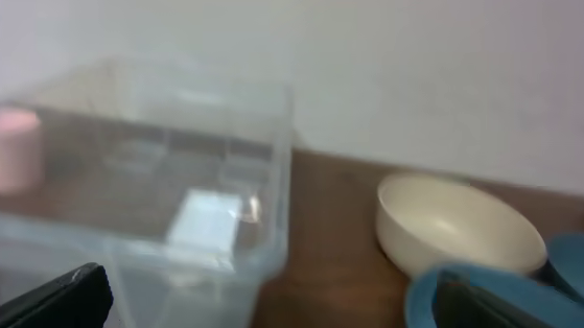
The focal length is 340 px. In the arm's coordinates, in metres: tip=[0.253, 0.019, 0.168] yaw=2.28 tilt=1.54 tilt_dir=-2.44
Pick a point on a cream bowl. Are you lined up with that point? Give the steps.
Cream bowl: at (458, 231)
Where the gripper would land if it went straight down: below the picture
Offset right in the picture: about 0.261 m
Offset up in the picture: about 0.289 m
Picture right, in the arm's axes = (cos(yaw), sin(yaw)) = (cos(2.28), sin(2.28)) = (-0.651, 0.759)
Picture up, in the arm's axes = (-sin(yaw), cos(yaw)) = (-0.759, -0.651)
Move = offset right * picture right + offset up * picture up = 0.261 * (-0.651, 0.759) + 0.289 * (-0.759, -0.651) = (-0.389, 0.010) m
Target = tip + move = (0.253, 0.019) + (-0.389, 0.010) = (-0.136, 0.029) m
Distance to move = sqrt((-0.389)^2 + 0.010^2) = 0.389 m
Lined up (within 0.02 m)? 0.389 >= 0.02, so no
